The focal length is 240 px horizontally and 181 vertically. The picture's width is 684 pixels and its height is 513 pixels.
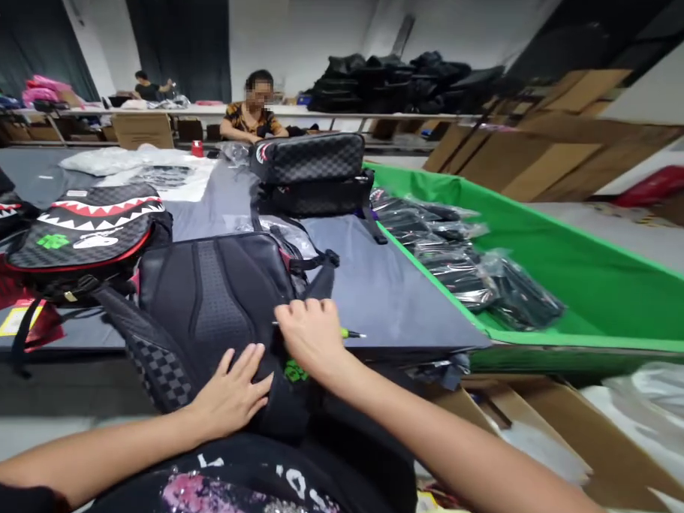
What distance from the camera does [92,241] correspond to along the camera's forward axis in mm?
382

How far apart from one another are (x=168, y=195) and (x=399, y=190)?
187.6 cm

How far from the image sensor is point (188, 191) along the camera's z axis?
0.90 metres

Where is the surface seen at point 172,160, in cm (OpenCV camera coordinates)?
(-95.5, -78.0, 114.3)

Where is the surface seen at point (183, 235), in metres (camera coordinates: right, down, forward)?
(-0.491, -0.089, 0.651)

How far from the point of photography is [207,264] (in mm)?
406

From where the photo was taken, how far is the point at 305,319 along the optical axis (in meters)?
0.33

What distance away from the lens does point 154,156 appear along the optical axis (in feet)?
3.57

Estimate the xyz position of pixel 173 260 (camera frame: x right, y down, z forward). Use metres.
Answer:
(-0.314, 0.011, 0.383)

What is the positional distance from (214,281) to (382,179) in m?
2.19

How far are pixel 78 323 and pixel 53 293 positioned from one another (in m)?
0.10

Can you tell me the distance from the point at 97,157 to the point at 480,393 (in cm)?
222.6

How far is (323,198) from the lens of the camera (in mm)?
899

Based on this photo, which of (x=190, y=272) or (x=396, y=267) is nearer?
(x=190, y=272)

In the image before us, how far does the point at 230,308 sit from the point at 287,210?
1.800 feet

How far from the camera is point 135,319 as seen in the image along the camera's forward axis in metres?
0.31

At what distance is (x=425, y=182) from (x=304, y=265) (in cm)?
216.0

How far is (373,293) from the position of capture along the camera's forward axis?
661mm

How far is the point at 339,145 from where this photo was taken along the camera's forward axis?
0.73 meters
